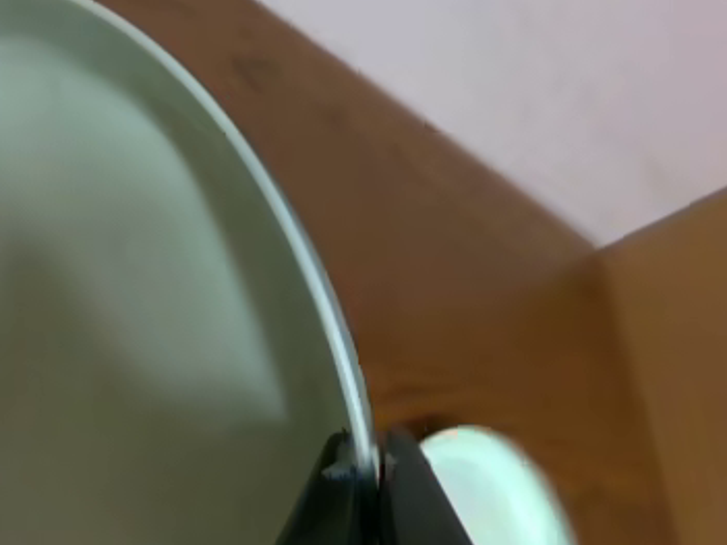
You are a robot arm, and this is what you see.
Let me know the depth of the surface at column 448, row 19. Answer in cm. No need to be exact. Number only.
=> 60
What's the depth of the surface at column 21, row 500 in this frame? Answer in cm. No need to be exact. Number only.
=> 14
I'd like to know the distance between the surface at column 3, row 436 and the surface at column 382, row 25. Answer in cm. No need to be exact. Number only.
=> 53
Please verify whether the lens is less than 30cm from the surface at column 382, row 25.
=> No.
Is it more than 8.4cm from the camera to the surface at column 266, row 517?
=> Yes.
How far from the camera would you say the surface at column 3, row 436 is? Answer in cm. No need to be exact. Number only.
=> 14
